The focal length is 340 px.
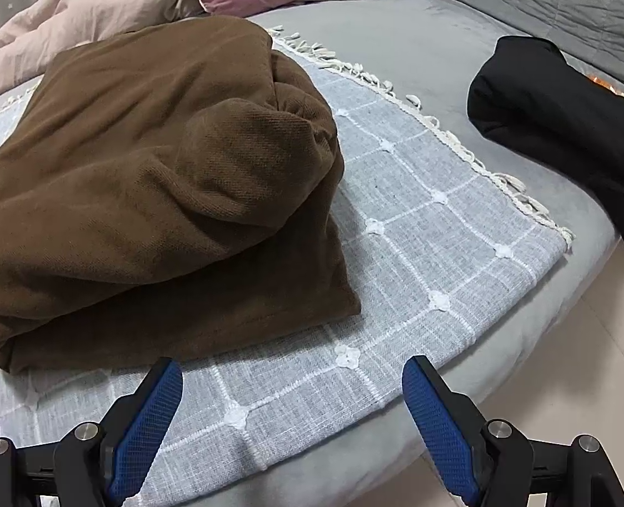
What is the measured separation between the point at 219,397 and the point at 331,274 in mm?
94

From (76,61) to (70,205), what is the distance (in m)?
0.213

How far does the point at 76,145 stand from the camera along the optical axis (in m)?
0.190

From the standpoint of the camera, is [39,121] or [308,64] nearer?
[39,121]

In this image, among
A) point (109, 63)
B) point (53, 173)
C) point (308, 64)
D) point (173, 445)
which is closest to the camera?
point (173, 445)

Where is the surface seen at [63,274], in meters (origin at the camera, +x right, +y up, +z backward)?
(-0.125, -0.009, -0.141)

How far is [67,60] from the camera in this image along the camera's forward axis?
0.250 meters

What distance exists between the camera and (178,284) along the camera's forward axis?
19.2cm

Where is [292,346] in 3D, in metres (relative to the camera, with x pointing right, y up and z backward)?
(-0.011, -0.054, -0.196)

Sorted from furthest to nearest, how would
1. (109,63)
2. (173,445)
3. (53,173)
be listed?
(109,63) > (53,173) > (173,445)

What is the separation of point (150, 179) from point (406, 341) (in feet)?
0.547

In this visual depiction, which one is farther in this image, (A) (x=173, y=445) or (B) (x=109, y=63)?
(B) (x=109, y=63)

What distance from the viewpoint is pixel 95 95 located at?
217mm

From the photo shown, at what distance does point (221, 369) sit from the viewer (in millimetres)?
185

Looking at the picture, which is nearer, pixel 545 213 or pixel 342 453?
pixel 342 453

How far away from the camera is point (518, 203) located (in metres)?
0.267

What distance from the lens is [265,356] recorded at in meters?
0.191

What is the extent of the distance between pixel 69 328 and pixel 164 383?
0.137m

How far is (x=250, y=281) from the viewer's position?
191 mm

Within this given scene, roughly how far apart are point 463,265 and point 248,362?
0.524 ft

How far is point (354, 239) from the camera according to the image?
248mm

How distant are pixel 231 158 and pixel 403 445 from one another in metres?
0.178

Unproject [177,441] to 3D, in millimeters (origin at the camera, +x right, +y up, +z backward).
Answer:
(-73, -102, -157)
